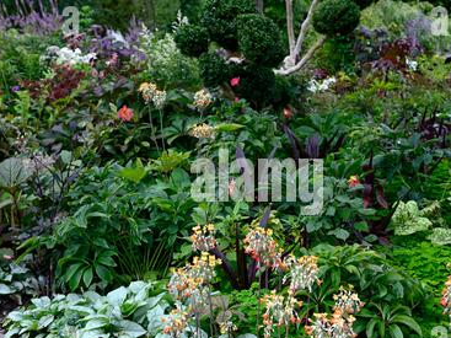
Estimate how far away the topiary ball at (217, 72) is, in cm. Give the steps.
Opposite edges: (215, 52), (215, 87)
Actual size ≈ 27.2 cm
Size in pixels = 87 − 52 = 35 px
Focal length ≈ 660 px
Distance = focal length × actual size / size in pixels = 660 × 27.2 / 35 = 512.9 cm
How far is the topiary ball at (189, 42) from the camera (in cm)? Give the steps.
Opposite edges: (174, 39), (209, 39)
Actual size ≈ 27.6 cm
Size in pixels = 209 − 174 = 35 px
Distance = focal length × actual size / size in pixels = 660 × 27.6 / 35 = 520.5 cm
